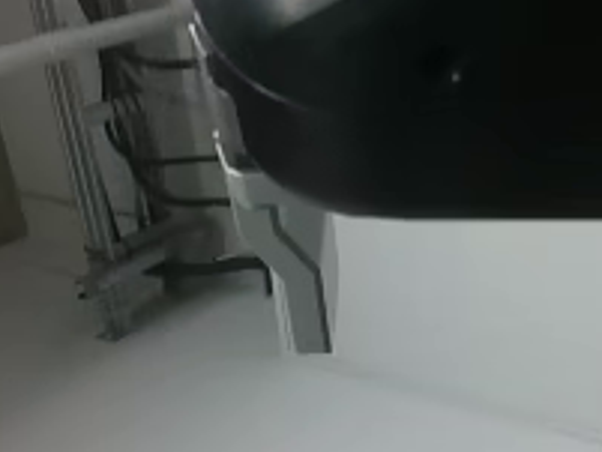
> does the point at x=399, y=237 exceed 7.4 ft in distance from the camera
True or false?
false
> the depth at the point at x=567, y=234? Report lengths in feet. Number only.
4.7
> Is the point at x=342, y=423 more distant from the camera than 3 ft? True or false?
true
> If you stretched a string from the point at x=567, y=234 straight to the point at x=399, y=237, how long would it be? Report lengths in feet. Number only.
1.1
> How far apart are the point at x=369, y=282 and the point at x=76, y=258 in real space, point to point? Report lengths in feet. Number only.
3.7
